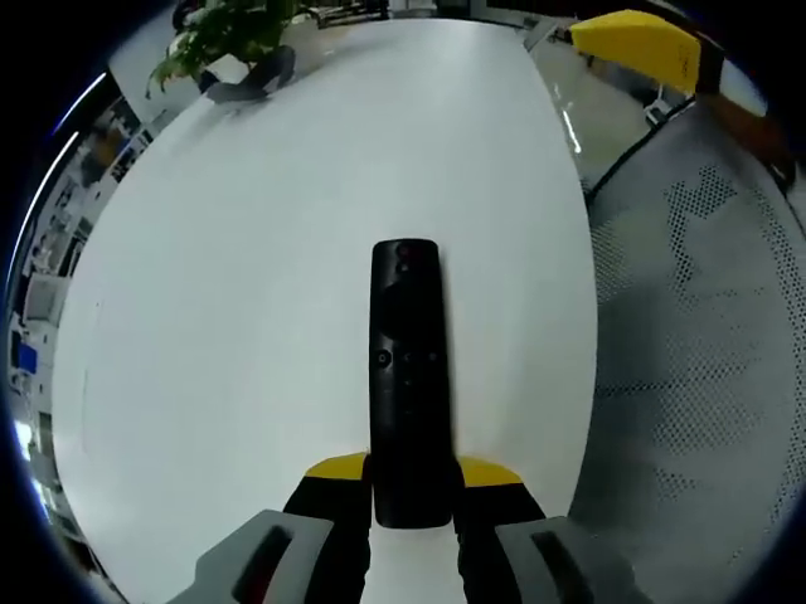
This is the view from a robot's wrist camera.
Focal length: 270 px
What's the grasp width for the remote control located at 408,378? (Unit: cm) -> 3.5
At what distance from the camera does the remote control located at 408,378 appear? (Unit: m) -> 0.114
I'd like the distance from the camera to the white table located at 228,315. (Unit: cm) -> 15.6
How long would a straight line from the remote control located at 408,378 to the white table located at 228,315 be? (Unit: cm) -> 14.1
